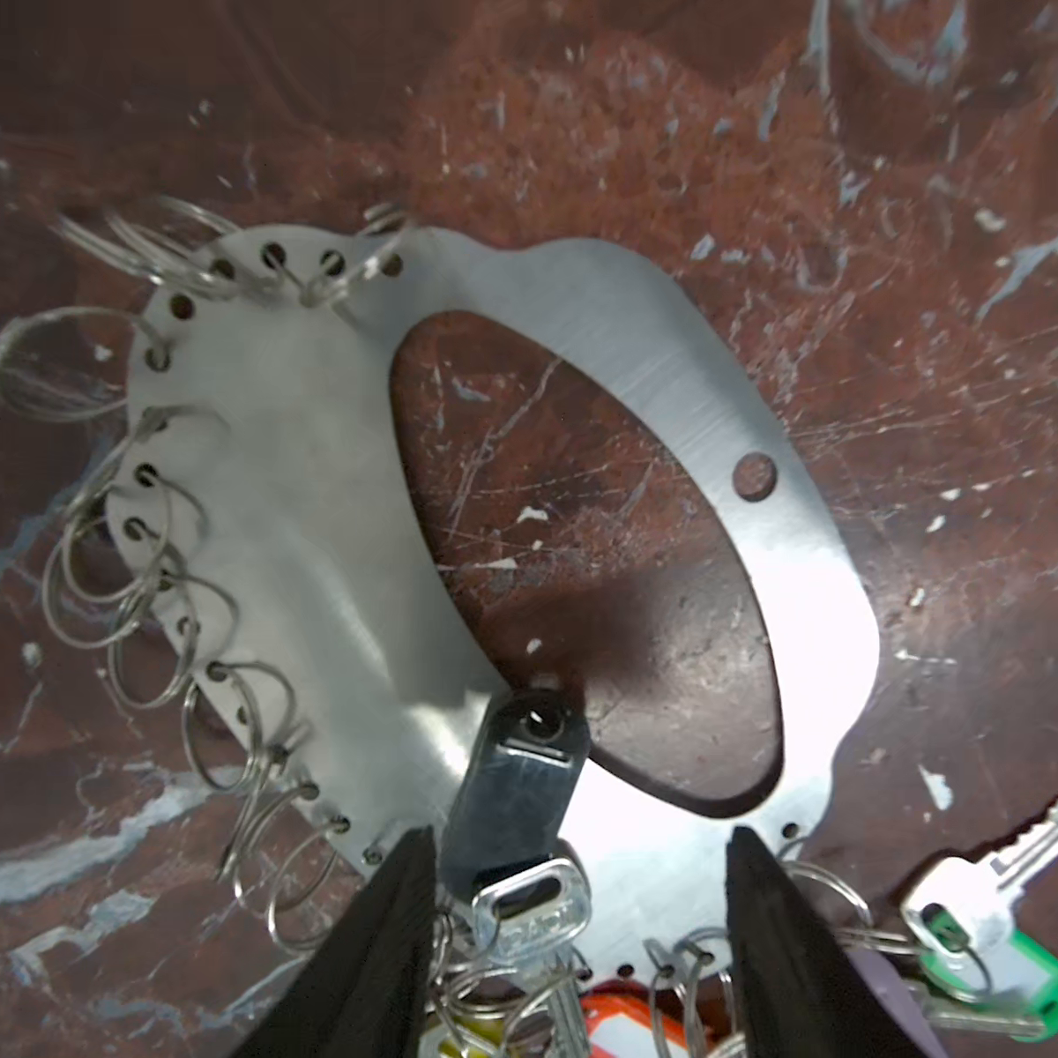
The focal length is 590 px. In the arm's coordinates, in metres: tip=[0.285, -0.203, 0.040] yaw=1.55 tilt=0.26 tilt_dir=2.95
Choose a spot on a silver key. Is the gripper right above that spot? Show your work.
Silver key: at (973, 890)
Where the gripper would land: (568, 769)
Gap right in the image ≈ 0.096 m
Gap up in the image ≈ -0.038 m
Image right, in the arm's axes = (cos(yaw), sin(yaw)) = (cos(1.55), sin(1.55)) = (0.021, 1.000)
Image up, in the arm's axes = (-sin(yaw), cos(yaw)) = (-1.000, 0.021)
Move = gap right × image right + gap up × image up = 0.096 × (0.021, 1.000) + (-0.038) × (-1.000, 0.021) = (0.040, 0.095) m
New position = tip + move = (0.285, -0.203) + (0.040, 0.095) = (0.325, -0.108) m
Length of the move = √(0.040² + 0.095²) = 0.103 m
Lined up (within 0.02 m)? 0.103 ≥ 0.02, so no
